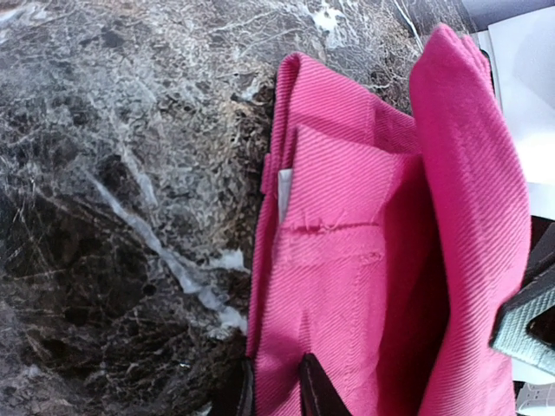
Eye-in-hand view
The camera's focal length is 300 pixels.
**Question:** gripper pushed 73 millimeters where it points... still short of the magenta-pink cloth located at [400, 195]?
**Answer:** No

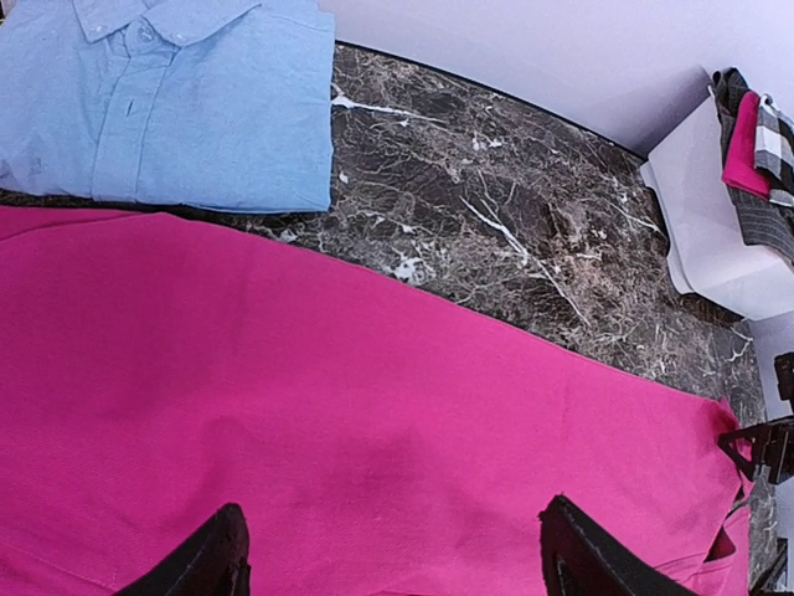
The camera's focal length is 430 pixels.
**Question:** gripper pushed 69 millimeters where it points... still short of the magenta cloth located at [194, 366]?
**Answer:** Yes

